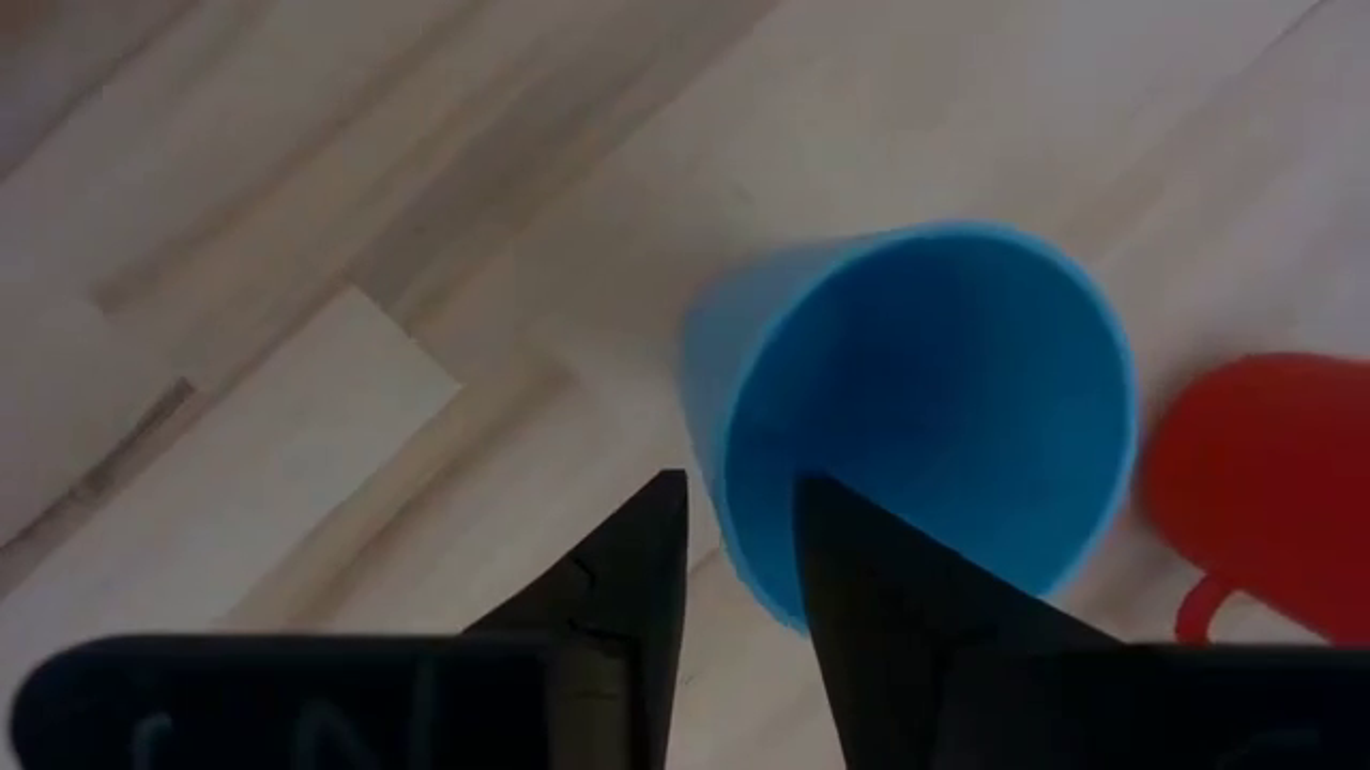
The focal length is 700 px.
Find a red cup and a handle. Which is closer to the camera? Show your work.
Red cup: at (1257, 445), depth ~ 20.6 cm
Handle: at (1210, 591), depth ~ 24.1 cm
Depths: 20.6 < 24.1
Closer: red cup
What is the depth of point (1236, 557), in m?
0.216
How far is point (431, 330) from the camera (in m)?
0.195
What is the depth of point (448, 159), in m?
0.186
